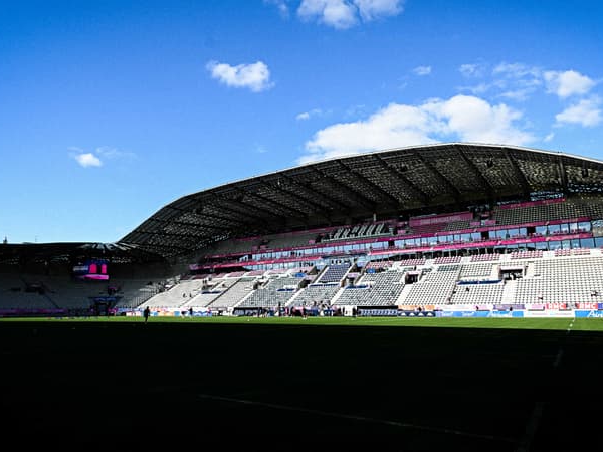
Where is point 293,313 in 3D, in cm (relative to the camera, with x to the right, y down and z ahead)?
(-94, 1115, 5593)

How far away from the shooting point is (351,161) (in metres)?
49.5

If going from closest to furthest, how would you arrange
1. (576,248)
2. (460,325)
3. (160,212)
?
(460,325) < (576,248) < (160,212)

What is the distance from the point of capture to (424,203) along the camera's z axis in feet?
210

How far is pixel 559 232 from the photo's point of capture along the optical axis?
52688 millimetres

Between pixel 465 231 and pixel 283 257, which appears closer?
pixel 465 231

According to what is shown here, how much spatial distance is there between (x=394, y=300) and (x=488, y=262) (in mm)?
12771

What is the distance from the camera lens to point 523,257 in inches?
2077

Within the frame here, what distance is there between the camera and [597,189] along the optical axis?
50850 millimetres

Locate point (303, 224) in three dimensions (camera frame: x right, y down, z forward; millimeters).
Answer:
(288, -271, 77068)

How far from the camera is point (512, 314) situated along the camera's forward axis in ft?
148

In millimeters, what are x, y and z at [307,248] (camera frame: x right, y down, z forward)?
(927, 3694, 72120)

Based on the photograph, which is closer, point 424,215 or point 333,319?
point 333,319

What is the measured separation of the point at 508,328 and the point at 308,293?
3804cm

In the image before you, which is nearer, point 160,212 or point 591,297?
point 591,297

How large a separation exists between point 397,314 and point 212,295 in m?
33.4

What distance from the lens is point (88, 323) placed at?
40.3 metres

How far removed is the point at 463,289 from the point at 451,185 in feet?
47.6

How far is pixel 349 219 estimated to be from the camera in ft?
236

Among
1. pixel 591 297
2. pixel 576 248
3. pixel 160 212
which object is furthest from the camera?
pixel 160 212

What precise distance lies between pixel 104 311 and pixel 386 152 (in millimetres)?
60416

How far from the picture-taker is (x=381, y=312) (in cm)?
5238

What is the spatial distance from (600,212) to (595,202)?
1.73 m
